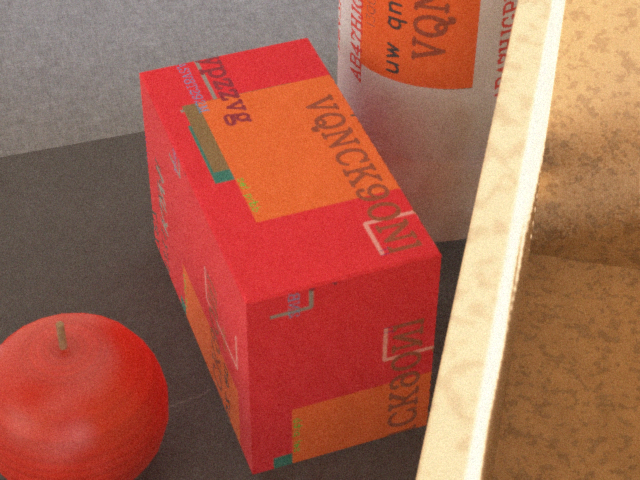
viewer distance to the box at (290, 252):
44.8 cm
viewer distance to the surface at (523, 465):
48.8 cm
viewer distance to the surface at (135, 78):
217.9 cm
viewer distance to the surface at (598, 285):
54.9 cm
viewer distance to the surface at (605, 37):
49.0 cm
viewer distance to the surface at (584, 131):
51.8 cm
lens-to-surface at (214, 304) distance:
48.1 cm
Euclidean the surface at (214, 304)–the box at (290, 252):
4.5 cm
